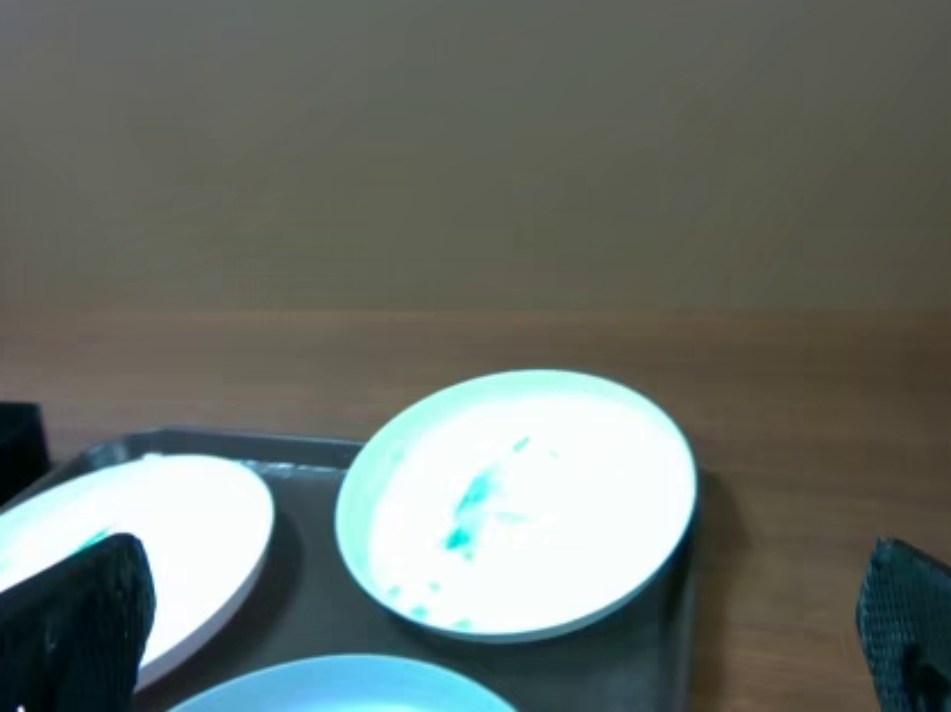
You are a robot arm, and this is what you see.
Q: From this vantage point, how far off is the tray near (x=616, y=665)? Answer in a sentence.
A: Along the camera's viewing axis, the tray near (x=616, y=665) is 30.3 centimetres out.
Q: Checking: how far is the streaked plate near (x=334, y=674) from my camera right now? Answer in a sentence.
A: The streaked plate near (x=334, y=674) has a depth from the camera of 29.3 centimetres.
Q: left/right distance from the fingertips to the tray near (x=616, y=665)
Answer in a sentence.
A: The left/right displacement of the tray near (x=616, y=665) relative to the tool tip is 4.5 centimetres right.
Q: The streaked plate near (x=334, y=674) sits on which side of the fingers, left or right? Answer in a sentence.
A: The streaked plate near (x=334, y=674) is positioned to the gripper's left.
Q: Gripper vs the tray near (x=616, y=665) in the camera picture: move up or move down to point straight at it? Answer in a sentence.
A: To point straight at the tray near (x=616, y=665), the robot's hand shifts in its camera picture down.
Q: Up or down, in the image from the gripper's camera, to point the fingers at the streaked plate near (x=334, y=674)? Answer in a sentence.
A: For pointing at the streaked plate near (x=334, y=674), the required shift in the wrist image is down.
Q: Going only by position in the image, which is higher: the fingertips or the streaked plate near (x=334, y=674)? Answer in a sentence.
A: The fingertips are higher in the image.
